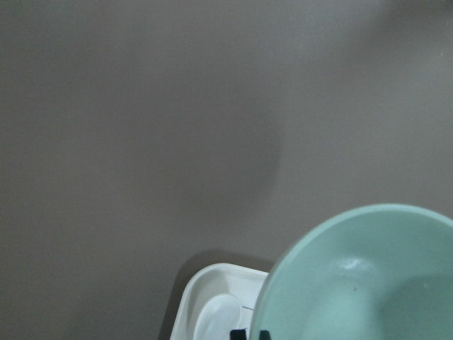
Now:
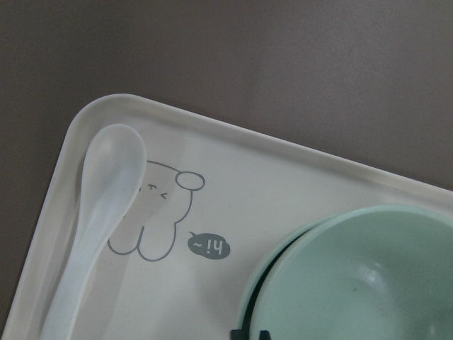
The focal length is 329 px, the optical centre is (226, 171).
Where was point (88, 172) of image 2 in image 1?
[199, 326]
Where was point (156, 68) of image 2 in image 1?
[239, 234]
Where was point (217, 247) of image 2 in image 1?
out of view
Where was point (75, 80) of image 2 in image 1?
[180, 248]
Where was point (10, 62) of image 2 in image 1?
[131, 238]
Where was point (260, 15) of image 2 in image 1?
[310, 188]
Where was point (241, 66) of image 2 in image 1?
[297, 227]
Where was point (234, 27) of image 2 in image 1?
[293, 198]
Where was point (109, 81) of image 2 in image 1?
[205, 246]
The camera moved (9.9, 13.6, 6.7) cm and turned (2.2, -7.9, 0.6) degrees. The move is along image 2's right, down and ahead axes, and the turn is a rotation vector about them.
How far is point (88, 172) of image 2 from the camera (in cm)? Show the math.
Match in image 1: (199, 326)
Lens distortion: small
Without the rotation = (199, 326) rotated by (-2.2, 7.9, -0.6) degrees = (246, 342)
Parallax in y = 342 - 172 = 170 px
Pixels from centre = 342 - 171 = 171 px
Depth = (focal length × move down - pixels from centre × move ahead) / parallax = (329 × 13.6 - 171 × 6.7) / 170 = (4474.4 - 1145.7) / 170 = 3328.7 / 170 = 19.6 cm
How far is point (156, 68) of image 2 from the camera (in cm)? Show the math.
Match in image 1: (239, 234)
Lens distortion: small
Without the rotation = (239, 234) rotated by (-2.2, 7.9, -0.6) degrees = (286, 248)
Parallax in y = 248 - 68 = 180 px
Pixels from centre = 248 - 171 = 77 px
Depth = (focal length × move down - pixels from centre × move ahead) / parallax = (329 × 13.6 - 77 × 6.7) / 180 = (4474.4 - 515.9) / 180 = 3958.5 / 180 = 22.0 cm
